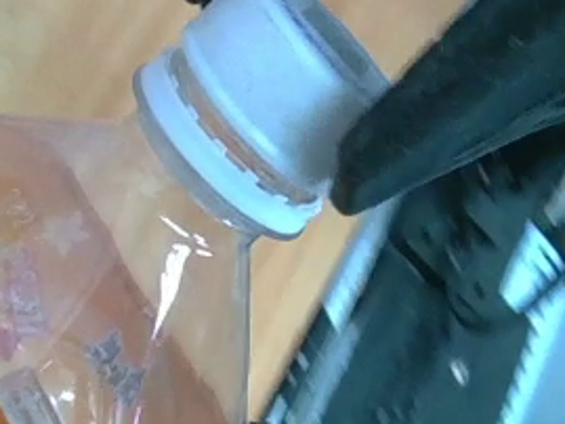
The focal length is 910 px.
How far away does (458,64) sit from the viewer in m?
0.10

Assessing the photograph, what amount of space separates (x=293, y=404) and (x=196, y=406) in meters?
0.27

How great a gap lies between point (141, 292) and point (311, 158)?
0.03m

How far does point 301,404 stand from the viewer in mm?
388

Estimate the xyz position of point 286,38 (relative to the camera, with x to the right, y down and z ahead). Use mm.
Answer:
(0, -19, 108)

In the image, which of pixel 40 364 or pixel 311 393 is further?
pixel 311 393

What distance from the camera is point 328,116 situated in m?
0.11

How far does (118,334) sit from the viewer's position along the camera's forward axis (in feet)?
0.38

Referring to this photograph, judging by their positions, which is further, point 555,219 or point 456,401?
point 555,219

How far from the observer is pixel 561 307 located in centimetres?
51.0

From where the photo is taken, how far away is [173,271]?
0.385 feet

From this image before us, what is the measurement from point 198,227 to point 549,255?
1.387ft

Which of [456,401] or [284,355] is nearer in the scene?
[284,355]

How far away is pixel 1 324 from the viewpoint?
0.11 m

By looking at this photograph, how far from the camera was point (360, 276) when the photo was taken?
1.398ft

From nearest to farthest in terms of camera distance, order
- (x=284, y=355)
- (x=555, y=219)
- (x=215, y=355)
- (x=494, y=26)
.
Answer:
(x=494, y=26), (x=215, y=355), (x=284, y=355), (x=555, y=219)

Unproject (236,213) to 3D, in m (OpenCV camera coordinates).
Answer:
(-0.006, 0.000, 0.113)

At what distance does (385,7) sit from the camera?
472 mm

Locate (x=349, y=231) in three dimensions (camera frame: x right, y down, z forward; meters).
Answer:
(0.028, 0.010, 0.425)

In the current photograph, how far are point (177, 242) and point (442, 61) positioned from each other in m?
0.04

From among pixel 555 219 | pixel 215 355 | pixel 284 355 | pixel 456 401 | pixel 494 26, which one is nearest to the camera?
pixel 494 26
